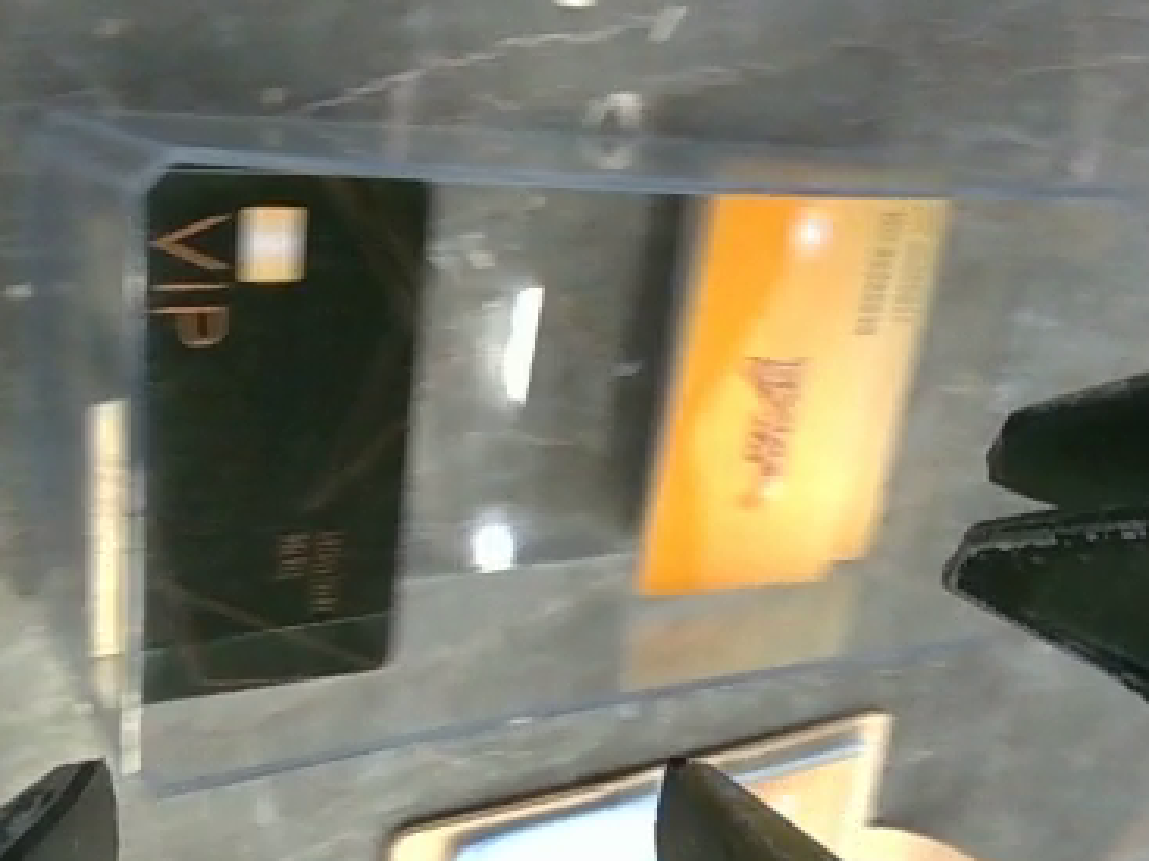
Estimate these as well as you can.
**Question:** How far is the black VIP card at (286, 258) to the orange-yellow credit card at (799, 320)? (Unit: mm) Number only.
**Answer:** 117

